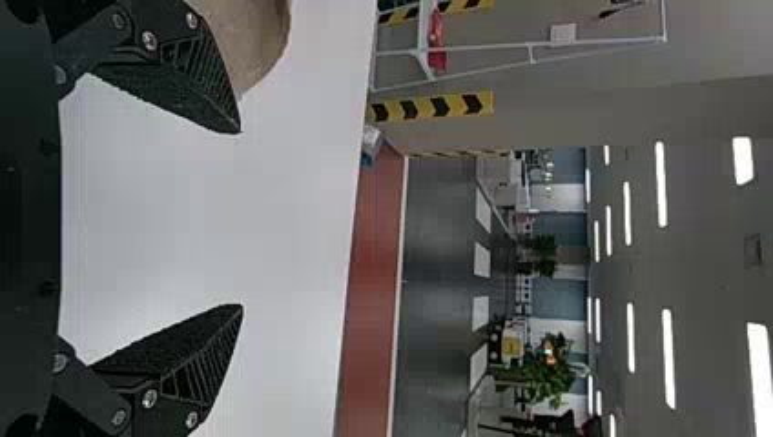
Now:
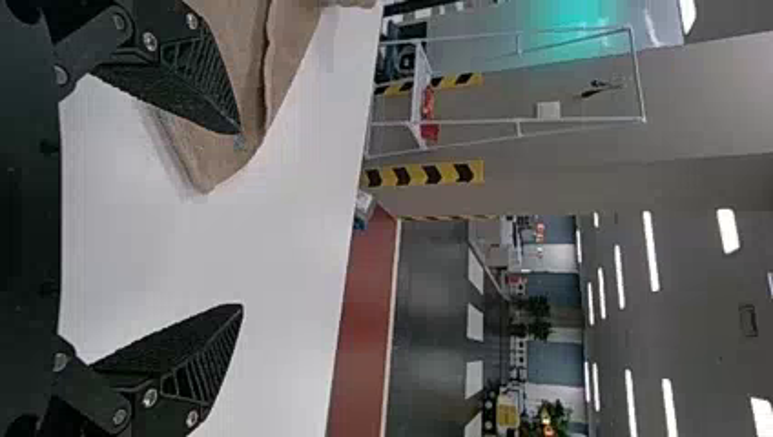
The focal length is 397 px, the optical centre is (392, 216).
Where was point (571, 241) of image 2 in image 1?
[580, 180]
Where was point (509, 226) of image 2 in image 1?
[518, 165]
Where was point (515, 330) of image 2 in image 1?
[521, 268]
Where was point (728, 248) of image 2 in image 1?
[741, 180]
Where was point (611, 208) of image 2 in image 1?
[622, 143]
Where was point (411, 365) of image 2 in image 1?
[419, 301]
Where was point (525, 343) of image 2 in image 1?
[531, 280]
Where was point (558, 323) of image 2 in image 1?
[564, 261]
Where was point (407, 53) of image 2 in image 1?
out of view
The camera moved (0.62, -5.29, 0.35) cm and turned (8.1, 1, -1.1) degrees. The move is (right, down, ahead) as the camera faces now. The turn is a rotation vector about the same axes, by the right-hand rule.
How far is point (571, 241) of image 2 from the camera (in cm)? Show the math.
Same point in image 1: (580, 180)
Lens distortion: small
Corrected for the turn = (580, 180) rotated by (-8.1, -1, 1.1) degrees = (571, 240)
Disparity in y = 240 - 241 = -1 px, too small to triangulate
Estimated depth ≈ 1367.6 cm
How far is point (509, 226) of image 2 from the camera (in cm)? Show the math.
Same point in image 1: (518, 165)
Lens distortion: small
Corrected for the turn = (518, 165) rotated by (-8.1, -1, 1.1) degrees = (510, 224)
Disparity in y = 224 - 226 = -2 px, too small to triangulate
Estimated depth ≈ 890.8 cm
